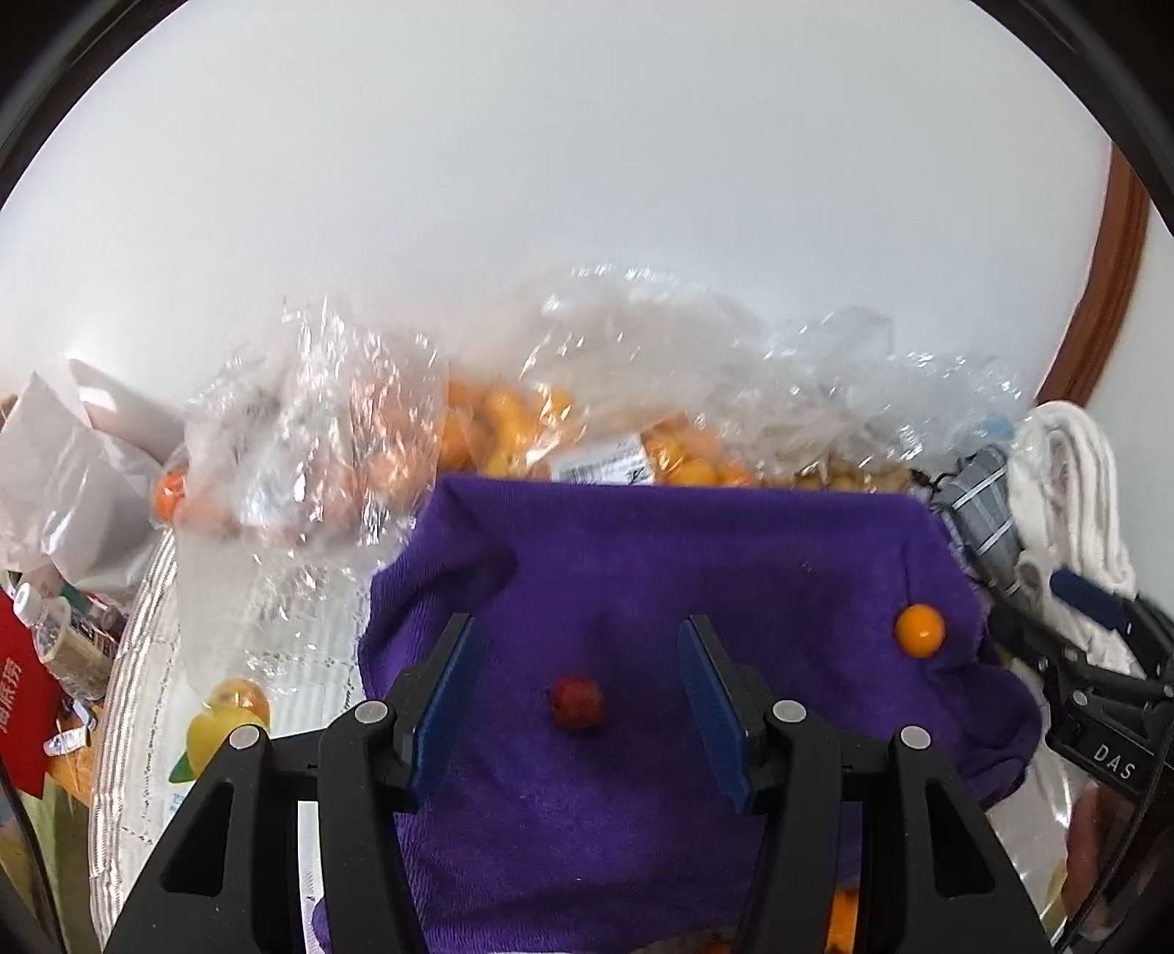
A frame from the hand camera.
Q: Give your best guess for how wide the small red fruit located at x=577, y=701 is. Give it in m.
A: About 0.022 m, judging by the image.
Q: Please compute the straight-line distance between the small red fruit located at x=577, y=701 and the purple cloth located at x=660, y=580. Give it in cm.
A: Approximately 9.1 cm.
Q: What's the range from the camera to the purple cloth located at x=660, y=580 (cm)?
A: Approximately 24.0 cm.
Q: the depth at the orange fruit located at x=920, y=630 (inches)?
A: It's 7.9 in away.
